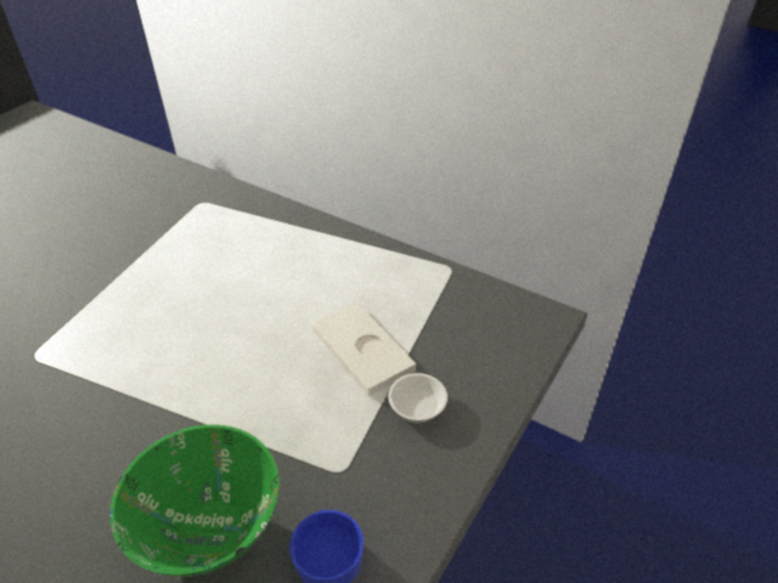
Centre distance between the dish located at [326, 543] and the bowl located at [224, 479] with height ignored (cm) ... 11.5 cm
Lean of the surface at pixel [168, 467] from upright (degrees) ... 29°
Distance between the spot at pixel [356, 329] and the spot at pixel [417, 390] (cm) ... 11.1 cm
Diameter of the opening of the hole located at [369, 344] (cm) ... 3.2 cm
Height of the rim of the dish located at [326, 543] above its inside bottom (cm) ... 2.3 cm
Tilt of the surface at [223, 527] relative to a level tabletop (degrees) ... 0°
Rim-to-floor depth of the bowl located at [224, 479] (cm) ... 6.5 cm
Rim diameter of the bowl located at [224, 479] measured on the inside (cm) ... 13.5 cm
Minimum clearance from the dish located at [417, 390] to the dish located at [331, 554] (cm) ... 12.7 cm
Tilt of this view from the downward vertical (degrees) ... 47°
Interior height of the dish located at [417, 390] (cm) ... 1.4 cm
